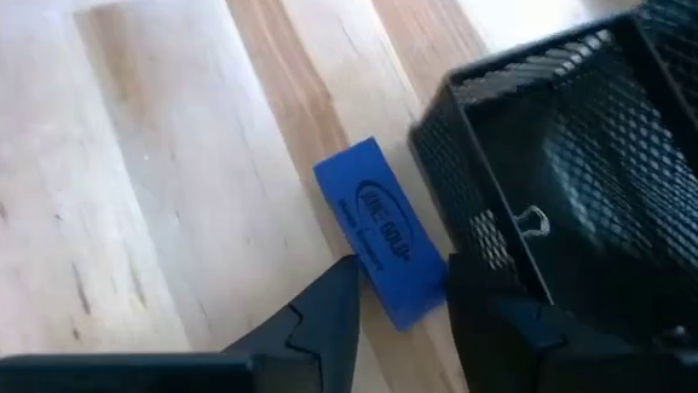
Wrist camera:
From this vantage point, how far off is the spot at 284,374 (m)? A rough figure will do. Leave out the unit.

0.04

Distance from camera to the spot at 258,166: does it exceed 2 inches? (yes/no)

yes

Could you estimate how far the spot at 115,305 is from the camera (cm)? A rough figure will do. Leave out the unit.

10

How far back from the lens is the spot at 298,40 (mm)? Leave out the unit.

113

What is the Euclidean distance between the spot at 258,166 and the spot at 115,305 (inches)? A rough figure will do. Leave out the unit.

2

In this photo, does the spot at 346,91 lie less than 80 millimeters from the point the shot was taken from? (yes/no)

no

